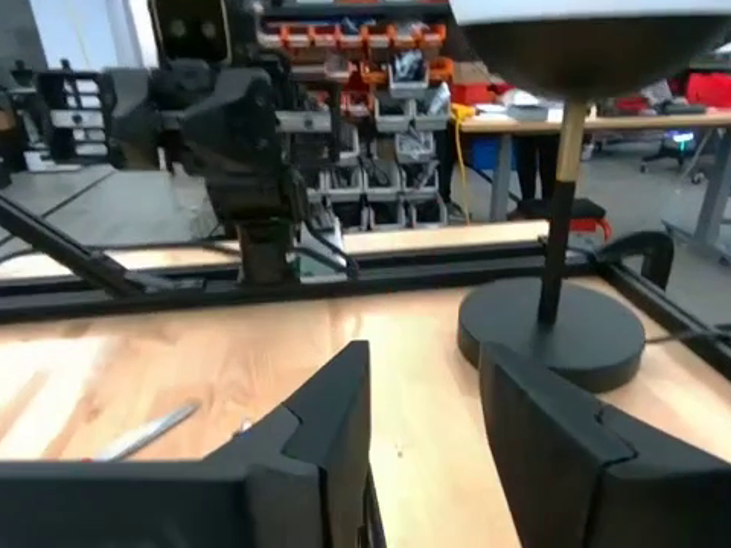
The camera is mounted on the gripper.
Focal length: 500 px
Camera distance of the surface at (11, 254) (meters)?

0.627

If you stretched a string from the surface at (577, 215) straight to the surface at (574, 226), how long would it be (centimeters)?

4.9

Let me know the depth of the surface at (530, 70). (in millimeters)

311

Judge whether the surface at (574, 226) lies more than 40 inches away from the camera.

yep

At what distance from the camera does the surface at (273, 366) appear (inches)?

16.2

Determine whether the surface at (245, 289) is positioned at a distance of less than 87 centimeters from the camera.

yep

